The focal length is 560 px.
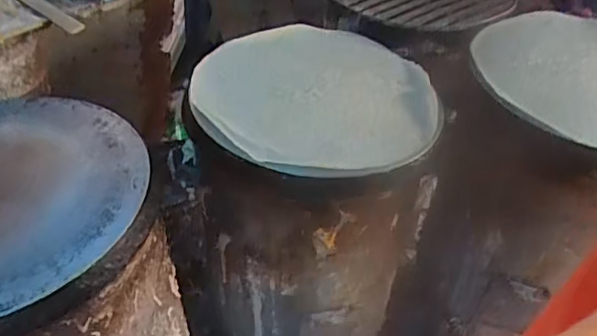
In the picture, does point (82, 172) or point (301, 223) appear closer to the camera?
point (82, 172)

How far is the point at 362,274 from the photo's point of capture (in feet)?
2.902

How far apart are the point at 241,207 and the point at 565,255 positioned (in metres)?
0.547

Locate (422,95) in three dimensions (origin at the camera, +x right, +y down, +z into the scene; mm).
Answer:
(186, -109, 845)

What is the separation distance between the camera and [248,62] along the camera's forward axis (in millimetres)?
859

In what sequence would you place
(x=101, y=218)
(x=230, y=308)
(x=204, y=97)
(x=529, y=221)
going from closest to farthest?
1. (x=101, y=218)
2. (x=204, y=97)
3. (x=529, y=221)
4. (x=230, y=308)

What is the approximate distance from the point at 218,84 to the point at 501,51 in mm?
454

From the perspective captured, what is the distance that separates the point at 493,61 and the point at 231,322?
639 mm

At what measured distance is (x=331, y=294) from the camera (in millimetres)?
900

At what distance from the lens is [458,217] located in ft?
3.376

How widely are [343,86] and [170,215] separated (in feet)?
2.124

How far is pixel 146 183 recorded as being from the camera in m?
0.686

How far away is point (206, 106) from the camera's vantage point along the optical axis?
78.1 centimetres

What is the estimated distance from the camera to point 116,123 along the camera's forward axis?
0.761 metres

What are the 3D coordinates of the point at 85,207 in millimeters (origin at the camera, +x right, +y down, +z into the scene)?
(-252, 47, 673)

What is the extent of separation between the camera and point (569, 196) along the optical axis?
32.89 inches

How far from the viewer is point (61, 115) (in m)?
0.794

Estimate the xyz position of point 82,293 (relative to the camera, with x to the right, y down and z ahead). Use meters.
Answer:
(-0.269, 0.156, 0.702)

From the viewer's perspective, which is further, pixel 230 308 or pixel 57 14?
pixel 230 308

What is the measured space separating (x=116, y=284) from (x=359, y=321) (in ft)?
1.441

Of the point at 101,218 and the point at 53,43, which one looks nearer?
the point at 101,218

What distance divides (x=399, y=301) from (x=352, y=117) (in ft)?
2.218

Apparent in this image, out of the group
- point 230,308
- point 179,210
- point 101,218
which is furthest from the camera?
point 179,210
